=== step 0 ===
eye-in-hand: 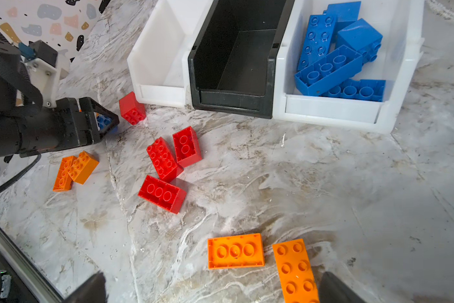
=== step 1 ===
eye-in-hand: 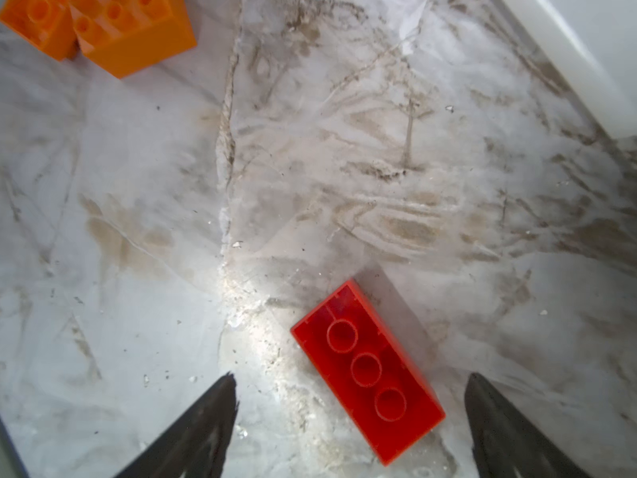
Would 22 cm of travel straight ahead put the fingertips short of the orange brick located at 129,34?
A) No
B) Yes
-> A
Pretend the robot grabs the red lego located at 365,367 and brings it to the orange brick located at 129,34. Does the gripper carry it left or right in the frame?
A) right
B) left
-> B
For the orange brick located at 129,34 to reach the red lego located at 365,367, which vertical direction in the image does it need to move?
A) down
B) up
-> A
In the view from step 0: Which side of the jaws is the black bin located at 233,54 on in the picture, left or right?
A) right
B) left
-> A
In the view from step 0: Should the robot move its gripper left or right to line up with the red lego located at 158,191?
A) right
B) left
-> B
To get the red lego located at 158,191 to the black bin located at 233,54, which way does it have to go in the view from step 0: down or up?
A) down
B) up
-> B
